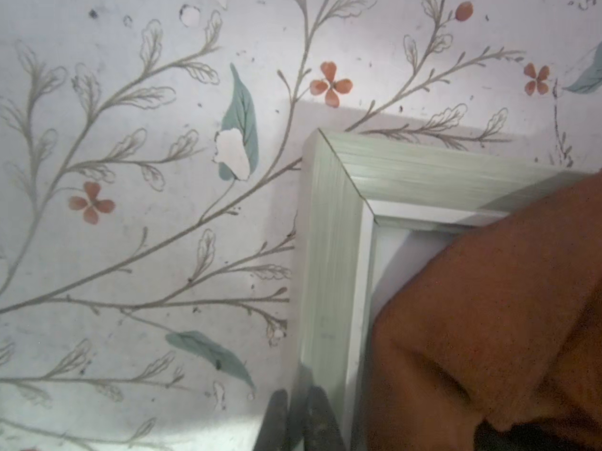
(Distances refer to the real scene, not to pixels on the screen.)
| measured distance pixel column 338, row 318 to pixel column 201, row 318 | 0.045 metres |
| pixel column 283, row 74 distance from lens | 0.105 metres |
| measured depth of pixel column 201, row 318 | 0.106 metres |
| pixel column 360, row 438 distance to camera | 0.110 metres |
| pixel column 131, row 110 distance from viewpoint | 0.098 metres |
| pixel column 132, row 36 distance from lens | 0.097 metres |
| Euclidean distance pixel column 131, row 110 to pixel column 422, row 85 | 0.097 metres |
